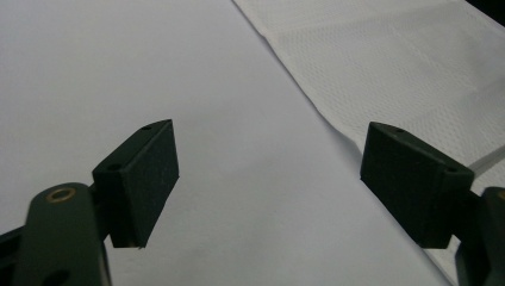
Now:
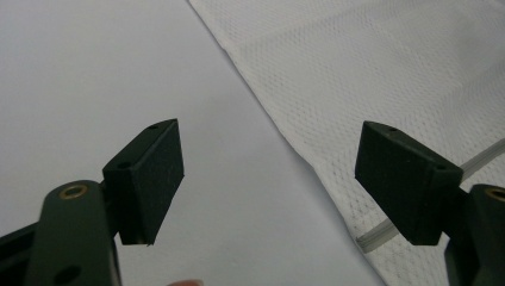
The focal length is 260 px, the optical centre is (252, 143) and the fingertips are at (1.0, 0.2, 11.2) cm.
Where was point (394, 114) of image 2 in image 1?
[419, 109]
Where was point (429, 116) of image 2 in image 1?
[448, 114]
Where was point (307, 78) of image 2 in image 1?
[340, 69]
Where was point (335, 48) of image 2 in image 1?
[362, 48]
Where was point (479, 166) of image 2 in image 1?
[494, 162]
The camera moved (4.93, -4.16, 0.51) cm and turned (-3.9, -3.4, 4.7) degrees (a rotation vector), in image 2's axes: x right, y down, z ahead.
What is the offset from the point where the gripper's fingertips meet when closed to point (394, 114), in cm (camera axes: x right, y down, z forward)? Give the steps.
In image 1: (419, 109)
Lens distortion: small
Corrected for the turn = (419, 109) rotated by (3.9, 3.4, -4.7) degrees = (440, 74)
Disparity in x = 440 - 394 = 46 px
Pixels from centre = 440 - 252 = 188 px
Depth = (focal length * move right - pixels from centre * move ahead) / disparity = (260 * 4.93 - 188 * 0.51) / 46 = (1281.8 - 95.88) / 46 = 1185.92 / 46 = 25.8 cm
Right of the camera: about 14.3 cm
Down from the camera: about -2.8 cm
Offset = (right, down, depth) - fingertips = (14.3, -2.8, 25.8) - (1.0, 0.2, 11.2) = (13.3, -3.0, 14.6) cm
Is that point where the fingertips would close? no
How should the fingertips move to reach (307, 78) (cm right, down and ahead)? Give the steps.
In image 1: (340, 69)
Lens distortion: small
Corrected for the turn = (340, 69) rotated by (3.9, 3.4, -4.7) degrees = (352, 40)
Disparity in x = 352 - 307 = 45 px
Pixels from centre = 352 - 252 = 100 px
Depth = (focal length * move right - pixels from centre * move ahead) / disparity = (260 * 4.93 - 100 * 0.51) / 45 = (1281.8 - 51) / 45 = 1230.8 / 45 = 27.4 cm
Right of the camera = (x - centre x) * depth / focal length = (307 - 252) * 27.4 / 260 = 5.8 cm
Down from the camera = (y - centre y) * depth / focal length = (78 - 143) * 27.4 / 260 = -6.8 cm
Offset = (right, down, depth) - fingertips = (5.8, -6.8, 27.4) - (1.0, 0.2, 11.2) = (4.8, -7.0, 16.2) cm
Is that point where the fingertips would close? no
